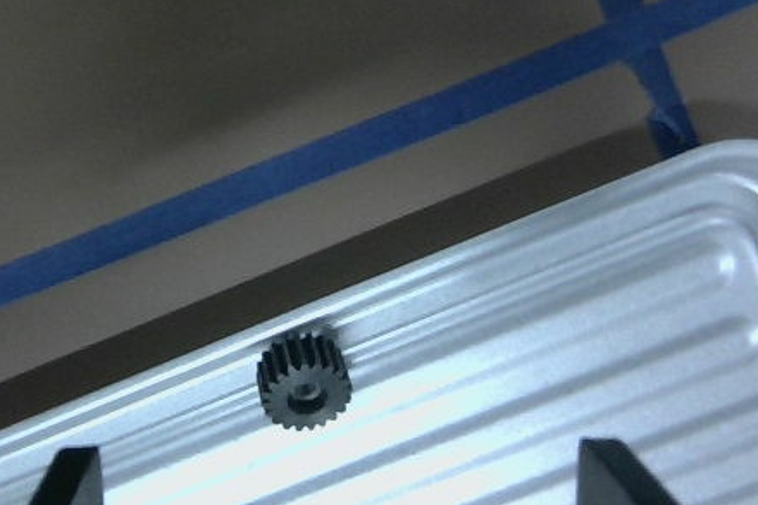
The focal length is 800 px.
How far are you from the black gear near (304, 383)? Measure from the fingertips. about 3 centimeters
